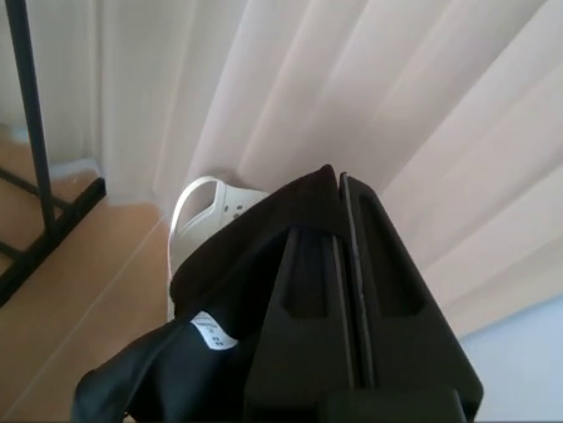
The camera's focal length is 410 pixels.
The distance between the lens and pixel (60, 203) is 110.0 cm.
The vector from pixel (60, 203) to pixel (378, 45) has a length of 89.8 cm.
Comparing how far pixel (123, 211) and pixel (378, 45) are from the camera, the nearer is pixel (378, 45).
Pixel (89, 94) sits 99.7 cm from the camera.
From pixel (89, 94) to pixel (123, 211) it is 32.2 cm.
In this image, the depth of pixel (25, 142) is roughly 117.9 cm.
